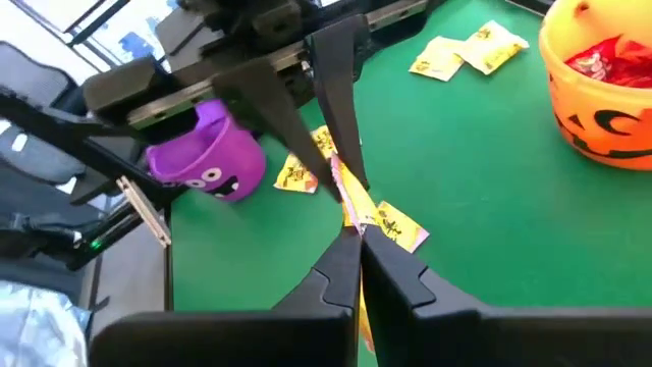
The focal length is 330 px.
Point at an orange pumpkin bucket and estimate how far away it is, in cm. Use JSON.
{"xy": [603, 111], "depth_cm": 26.5}
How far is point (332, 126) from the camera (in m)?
0.165
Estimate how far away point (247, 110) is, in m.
0.168
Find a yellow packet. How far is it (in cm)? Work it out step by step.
Position in the image: (492, 45)
Edge pixels: (471, 65), (510, 33)
Size in pixels = √((510 − 471)² + (65 − 33)²) = 50 px
Real size ≈ 7.0 cm
Depth = focal length × real size ÷ size in pixels = 330 × 7.0 ÷ 50 = 46.2 cm
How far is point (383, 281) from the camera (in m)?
0.075
